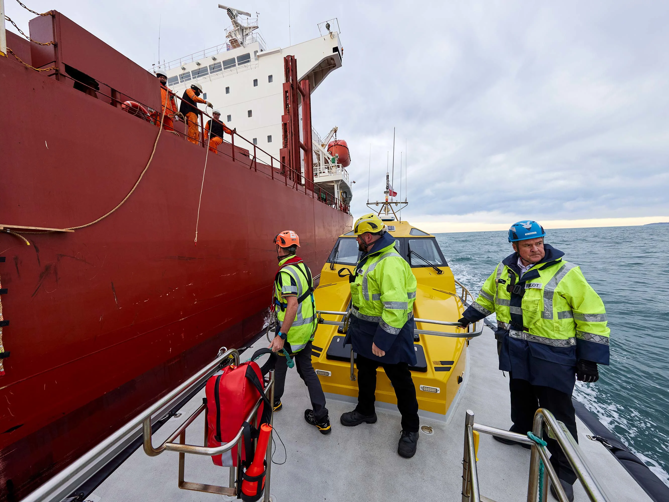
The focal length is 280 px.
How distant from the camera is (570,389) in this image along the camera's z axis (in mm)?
1999

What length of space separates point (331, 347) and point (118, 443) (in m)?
2.05

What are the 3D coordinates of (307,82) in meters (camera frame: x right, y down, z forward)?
(-1.14, -6.96, 11.62)

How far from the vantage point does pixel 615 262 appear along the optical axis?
785 inches

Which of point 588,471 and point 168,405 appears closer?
point 588,471

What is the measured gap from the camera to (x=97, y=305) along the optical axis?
2571 mm

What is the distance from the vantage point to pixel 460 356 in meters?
2.79

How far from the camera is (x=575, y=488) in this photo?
2.17 metres

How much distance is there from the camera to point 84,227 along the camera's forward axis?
248 cm

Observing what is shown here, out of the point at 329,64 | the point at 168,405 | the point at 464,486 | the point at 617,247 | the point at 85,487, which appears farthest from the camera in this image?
the point at 617,247

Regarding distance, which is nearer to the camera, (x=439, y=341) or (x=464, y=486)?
(x=464, y=486)

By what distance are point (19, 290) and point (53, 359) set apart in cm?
64

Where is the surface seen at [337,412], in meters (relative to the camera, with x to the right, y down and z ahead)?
(0.03, 1.67, 2.90)

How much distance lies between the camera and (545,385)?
203 cm

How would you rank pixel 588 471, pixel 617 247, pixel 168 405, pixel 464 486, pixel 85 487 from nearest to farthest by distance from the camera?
pixel 588 471
pixel 464 486
pixel 85 487
pixel 168 405
pixel 617 247

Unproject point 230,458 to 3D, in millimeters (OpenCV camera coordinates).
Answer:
(-603, 1194, 1594)

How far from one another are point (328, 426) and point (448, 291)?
7.78 ft

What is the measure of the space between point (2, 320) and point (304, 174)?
9.74 m

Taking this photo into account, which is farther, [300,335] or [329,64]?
[329,64]

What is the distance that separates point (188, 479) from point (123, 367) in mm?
1415

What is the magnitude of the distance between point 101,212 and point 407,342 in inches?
121

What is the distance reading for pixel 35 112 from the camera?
2206 millimetres

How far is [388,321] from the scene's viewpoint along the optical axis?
215cm
